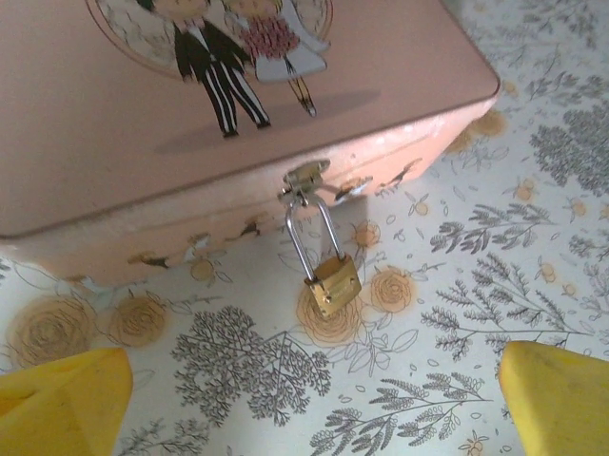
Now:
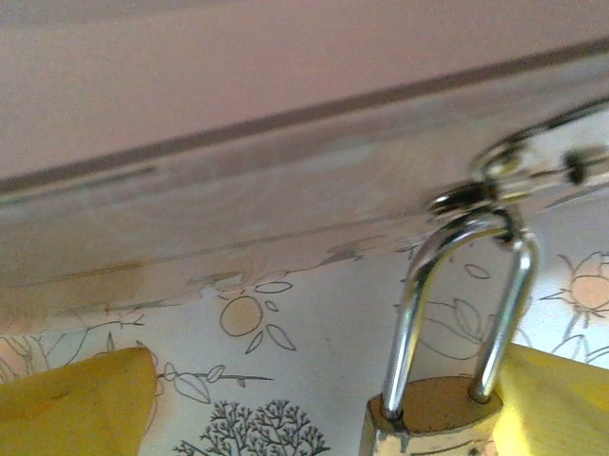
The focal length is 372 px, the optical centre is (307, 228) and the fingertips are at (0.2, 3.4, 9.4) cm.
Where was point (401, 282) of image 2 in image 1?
[279, 243]
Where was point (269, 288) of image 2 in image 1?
[215, 254]
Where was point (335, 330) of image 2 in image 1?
[250, 269]
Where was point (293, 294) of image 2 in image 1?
[228, 256]
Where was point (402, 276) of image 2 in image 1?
[279, 241]
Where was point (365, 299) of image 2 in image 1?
[263, 253]
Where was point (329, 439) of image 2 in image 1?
[254, 319]
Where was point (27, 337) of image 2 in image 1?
[78, 299]
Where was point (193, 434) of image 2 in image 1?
[185, 330]
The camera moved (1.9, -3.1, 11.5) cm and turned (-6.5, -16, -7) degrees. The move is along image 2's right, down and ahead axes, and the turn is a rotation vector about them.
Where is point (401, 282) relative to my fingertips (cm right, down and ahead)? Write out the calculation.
In image 1: (279, 243)
Lens distortion: small
Without the rotation = (279, 243) rotated by (6.5, 16, 7) degrees = (385, 203)
Disparity in y = 203 − 282 = -79 px
Pixels from centre = 203 − 228 = -25 px
Depth = (focal length × move down − pixels from centre × move ahead) / disparity = (372 × (-3.1) − (-25) × 11.5) / (-79) = (-1153.2 − (-287.5)) / (-79) = -865.7 / (-79) = 11.0 cm
Right of the camera = (x − centre x) × depth / focal length = (401 − 307) × 11.0 / 372 = 2.8 cm
Down from the camera = (y − centre y) × depth / focal length = (282 − 228) × 11.0 / 372 = 1.6 cm
Offset = (right, down, depth) − fingertips = (2.8, 1.6, 11.0) − (0.2, 3.4, 9.4) = (2.6, -1.8, 1.6) cm
Between the fingers? no
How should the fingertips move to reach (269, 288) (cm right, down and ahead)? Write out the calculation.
In image 1: (215, 254)
Lens distortion: small
Without the rotation = (215, 254) rotated by (6.5, 16, 7) degrees = (321, 207)
Disparity in y = 207 − 288 = -81 px
Pixels from centre = 207 − 228 = -21 px
Depth = (focal length × move down − pixels from centre × move ahead) / disparity = (372 × (-3.1) − (-21) × 11.5) / (-81) = (-1153.2 − (-241.5)) / (-81) = -911.7 / (-81) = 11.3 cm
Right of the camera = (x − centre x) × depth / focal length = (269 − 307) × 11.3 / 372 = -1.2 cm
Down from the camera = (y − centre y) × depth / focal length = (288 − 228) × 11.3 / 372 = 1.8 cm
Offset = (right, down, depth) − fingertips = (-1.2, 1.8, 11.3) − (0.2, 3.4, 9.4) = (-1.4, -1.6, 1.9) cm
Between the fingers? no
